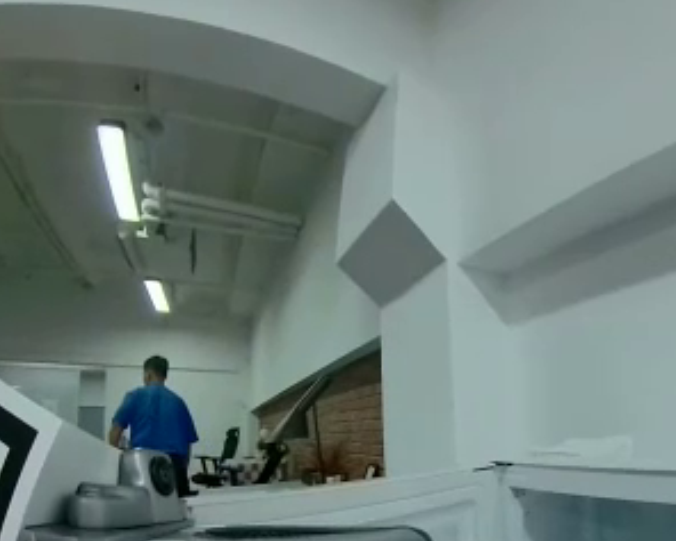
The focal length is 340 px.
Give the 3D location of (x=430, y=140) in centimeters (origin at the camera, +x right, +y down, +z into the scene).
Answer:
(24.4, -38.8, 102.1)

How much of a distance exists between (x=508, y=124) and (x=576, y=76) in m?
0.21

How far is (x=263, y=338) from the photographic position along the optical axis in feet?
14.76

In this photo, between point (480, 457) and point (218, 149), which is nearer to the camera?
point (480, 457)

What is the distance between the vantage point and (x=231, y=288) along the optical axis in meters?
5.42

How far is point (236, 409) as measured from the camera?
5.72 meters

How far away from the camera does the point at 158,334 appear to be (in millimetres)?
5947

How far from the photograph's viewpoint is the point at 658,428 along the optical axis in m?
0.39

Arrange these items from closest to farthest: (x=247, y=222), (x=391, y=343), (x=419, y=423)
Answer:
(x=419, y=423) → (x=391, y=343) → (x=247, y=222)

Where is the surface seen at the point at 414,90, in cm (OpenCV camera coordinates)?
(20.2, -58.0, 110.8)

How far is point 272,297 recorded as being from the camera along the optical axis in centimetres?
420.7

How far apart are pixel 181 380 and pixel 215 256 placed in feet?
7.69

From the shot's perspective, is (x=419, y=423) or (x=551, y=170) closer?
(x=551, y=170)

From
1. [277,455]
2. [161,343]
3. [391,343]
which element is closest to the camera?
[391,343]

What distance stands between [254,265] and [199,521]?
4.61 m

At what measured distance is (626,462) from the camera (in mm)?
212

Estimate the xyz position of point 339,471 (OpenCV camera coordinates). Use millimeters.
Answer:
(-53, 997, 1611)

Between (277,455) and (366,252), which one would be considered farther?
(277,455)

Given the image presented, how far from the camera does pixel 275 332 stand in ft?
12.26

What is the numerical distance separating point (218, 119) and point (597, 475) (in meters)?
3.09

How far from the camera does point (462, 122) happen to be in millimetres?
1020

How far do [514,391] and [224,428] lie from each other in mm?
5778

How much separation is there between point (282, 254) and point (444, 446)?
351.9 cm
